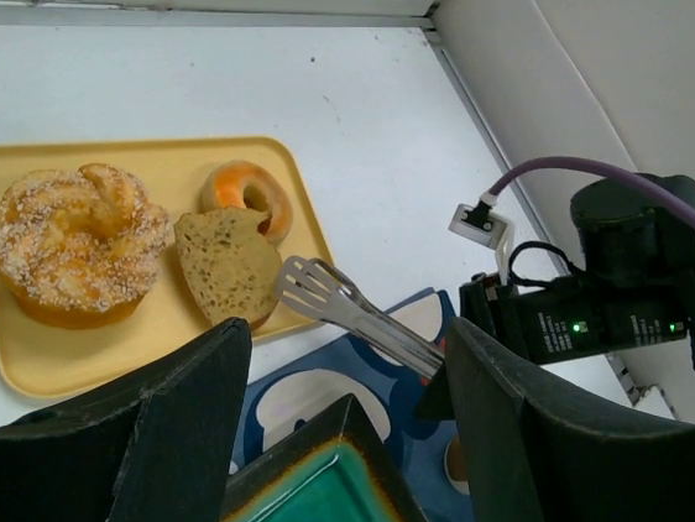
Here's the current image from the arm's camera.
(1) Depth order question: does the bun at 78,245 come after the yellow tray at 165,158 going away from the camera?
(A) Yes
(B) No
Solution: (B) No
(2) Depth order question: does the surface at 29,428 come after the bagel at 245,197 going away from the camera?
(A) Yes
(B) No
Solution: (B) No
(3) Depth order question: does the surface at 199,465 come after the slice at 229,267 going away from the camera?
(A) No
(B) Yes
Solution: (A) No
(4) Depth order question: does the surface at 680,455 come after the surface at 406,469 going away from the camera?
(A) No
(B) Yes
Solution: (A) No
(5) Depth order question: does the surface at 623,512 come after the surface at 36,102 going away from the camera?
(A) Yes
(B) No
Solution: (B) No
